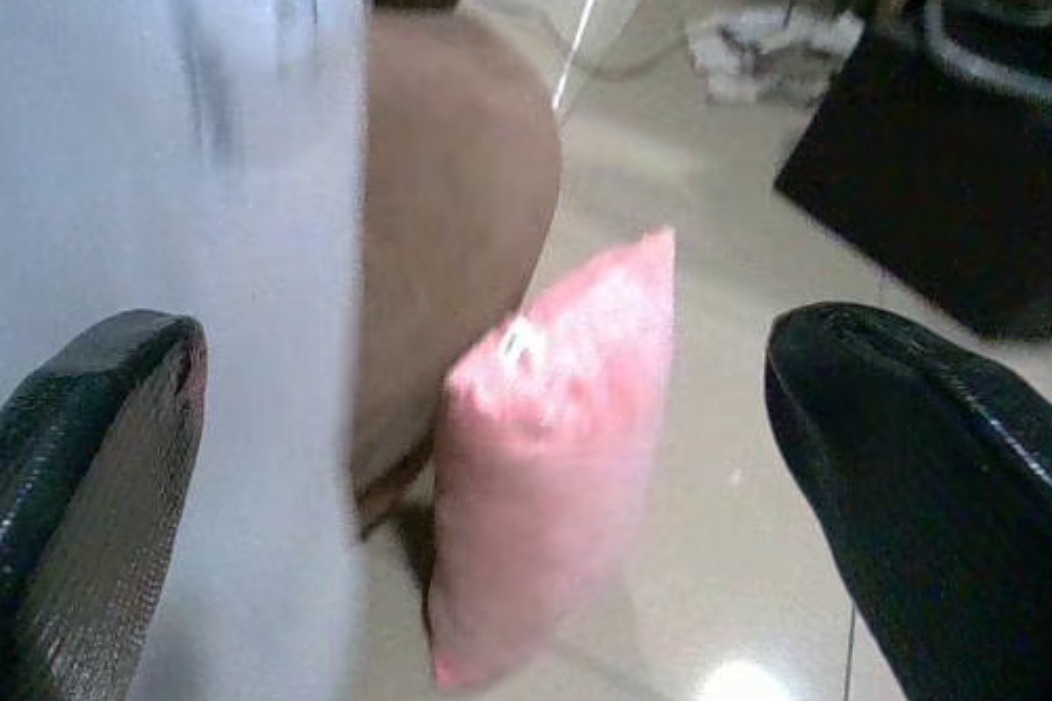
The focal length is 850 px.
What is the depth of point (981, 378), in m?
0.075
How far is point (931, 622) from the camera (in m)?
0.076
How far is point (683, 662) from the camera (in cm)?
84.7
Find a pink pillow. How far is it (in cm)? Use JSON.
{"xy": [557, 441], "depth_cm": 61.2}
